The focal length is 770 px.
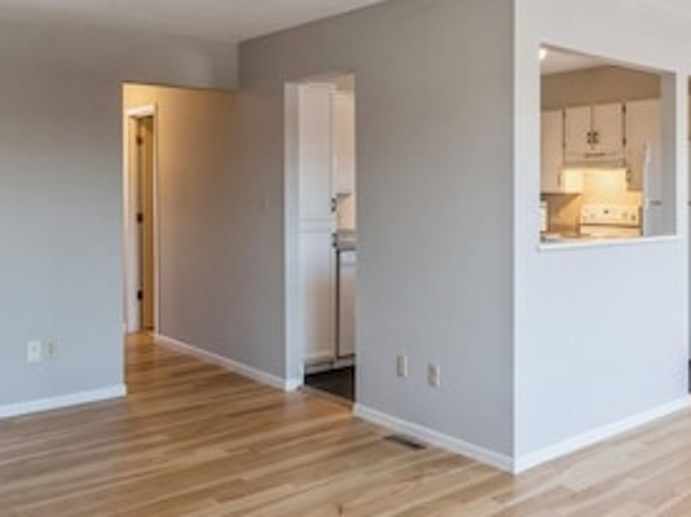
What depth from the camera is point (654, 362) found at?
4415mm

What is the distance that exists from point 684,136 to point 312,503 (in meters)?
3.06

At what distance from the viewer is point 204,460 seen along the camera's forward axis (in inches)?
167

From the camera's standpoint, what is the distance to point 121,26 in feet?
18.0

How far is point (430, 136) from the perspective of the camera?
13.8 ft

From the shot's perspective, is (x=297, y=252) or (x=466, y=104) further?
(x=297, y=252)

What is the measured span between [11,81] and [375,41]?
2.30 m

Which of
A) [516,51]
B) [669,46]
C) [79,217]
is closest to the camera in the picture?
[516,51]

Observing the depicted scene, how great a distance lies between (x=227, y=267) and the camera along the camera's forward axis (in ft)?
20.8

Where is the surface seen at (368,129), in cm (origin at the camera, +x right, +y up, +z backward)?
(16, 78, -465)

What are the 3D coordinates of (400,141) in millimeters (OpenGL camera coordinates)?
(339, 672, -4420)

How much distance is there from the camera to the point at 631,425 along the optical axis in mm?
4281

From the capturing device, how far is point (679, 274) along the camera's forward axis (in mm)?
4538

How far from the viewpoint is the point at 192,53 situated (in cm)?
589

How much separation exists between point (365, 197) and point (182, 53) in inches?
80.0

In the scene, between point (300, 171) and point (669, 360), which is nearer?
point (669, 360)

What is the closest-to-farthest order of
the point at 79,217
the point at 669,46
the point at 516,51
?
1. the point at 516,51
2. the point at 669,46
3. the point at 79,217

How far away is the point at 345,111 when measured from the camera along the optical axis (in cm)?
637

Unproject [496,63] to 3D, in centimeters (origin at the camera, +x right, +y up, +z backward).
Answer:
(77, 98, -377)

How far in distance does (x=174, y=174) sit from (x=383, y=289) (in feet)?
10.00

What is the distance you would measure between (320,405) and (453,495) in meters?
1.78

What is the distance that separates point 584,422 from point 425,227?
4.52 ft
